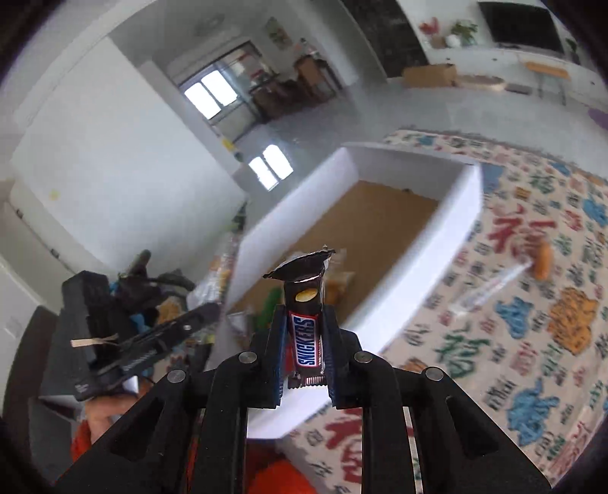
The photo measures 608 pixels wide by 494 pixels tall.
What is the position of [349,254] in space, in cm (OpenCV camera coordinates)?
(8.3, 0.4, 39.8)

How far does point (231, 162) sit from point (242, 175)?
444 millimetres

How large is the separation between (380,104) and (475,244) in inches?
100.64

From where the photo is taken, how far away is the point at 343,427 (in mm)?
226

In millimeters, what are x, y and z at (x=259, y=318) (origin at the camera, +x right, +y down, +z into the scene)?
(-72, 117, 397)

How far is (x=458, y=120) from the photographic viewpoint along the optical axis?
4.216 ft

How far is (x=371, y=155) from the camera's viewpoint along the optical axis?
428 mm

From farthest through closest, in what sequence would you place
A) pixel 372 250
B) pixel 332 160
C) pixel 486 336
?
pixel 332 160, pixel 372 250, pixel 486 336

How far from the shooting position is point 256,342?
0.301 ft

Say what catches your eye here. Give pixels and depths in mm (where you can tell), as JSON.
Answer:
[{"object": "cloth", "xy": [532, 342]}, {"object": "brown bar", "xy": [306, 327], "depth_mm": 110}, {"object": "orange snack", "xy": [542, 260]}]

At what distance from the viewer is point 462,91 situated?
1.483 meters

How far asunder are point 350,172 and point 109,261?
2073 mm

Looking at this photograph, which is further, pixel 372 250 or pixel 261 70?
pixel 261 70

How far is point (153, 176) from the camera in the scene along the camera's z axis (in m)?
1.529

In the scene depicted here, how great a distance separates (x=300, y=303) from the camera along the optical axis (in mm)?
108

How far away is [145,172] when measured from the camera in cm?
147.9

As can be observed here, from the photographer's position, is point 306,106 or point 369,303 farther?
point 306,106

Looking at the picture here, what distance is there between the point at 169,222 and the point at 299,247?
1683mm
